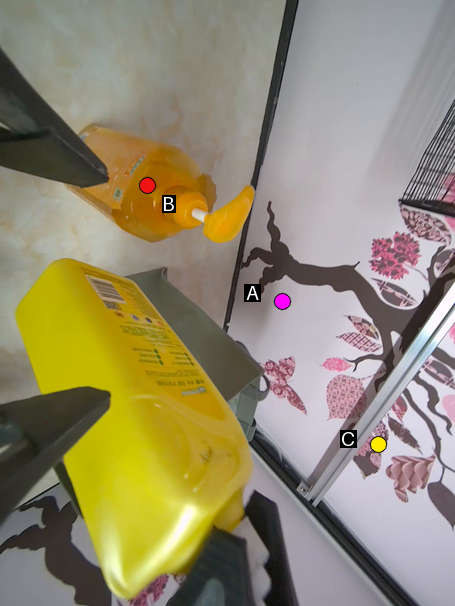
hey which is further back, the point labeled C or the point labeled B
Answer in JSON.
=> {"result": "point labeled C"}
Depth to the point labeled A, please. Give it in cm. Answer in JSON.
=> {"result_cm": 65.8}
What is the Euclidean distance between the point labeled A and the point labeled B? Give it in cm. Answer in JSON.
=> {"result_cm": 49.1}
